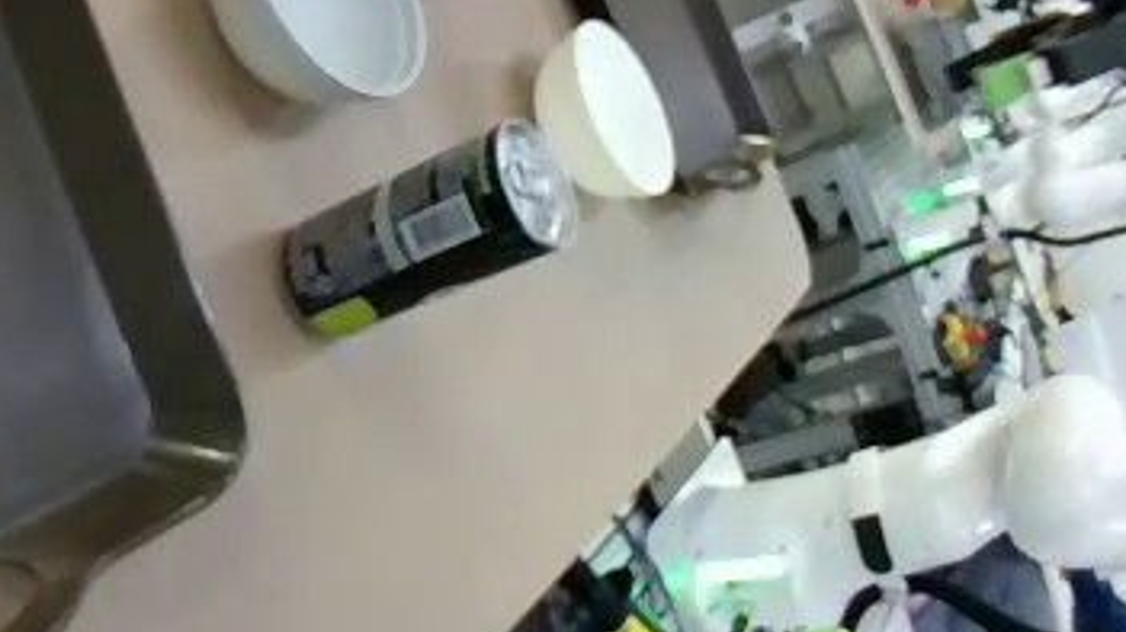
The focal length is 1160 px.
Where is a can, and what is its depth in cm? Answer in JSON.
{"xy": [482, 206], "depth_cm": 41.3}
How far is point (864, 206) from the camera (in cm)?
210.5
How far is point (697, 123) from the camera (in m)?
0.913
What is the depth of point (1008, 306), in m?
2.008
